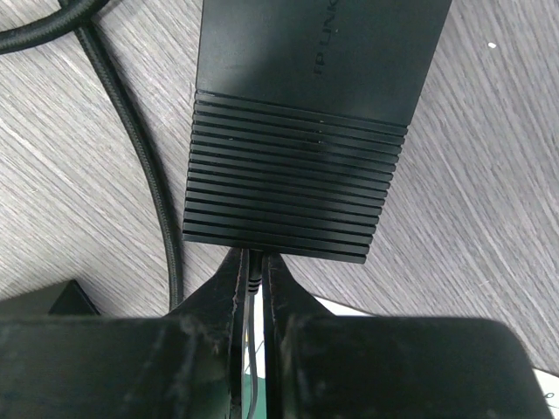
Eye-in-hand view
Prompt: Seen from the camera, which is farther off, point <73, 154> or point <348, 43>?
(A) point <348, 43> (B) point <73, 154>
Response: B

Prompt: How far does the camera sit from point <331, 165>?
(A) 4.7 inches (B) 2.2 inches
Response: A

Prompt: Quick one: depth of point <19, 286>?
(A) 6.5 inches (B) 4.5 inches (C) 3.1 inches (D) 9.4 inches
Response: A

Prompt: Please tell me the depth of point <47, 140> as seen from the camera.
(A) 10.7 inches (B) 5.4 inches
Response: B

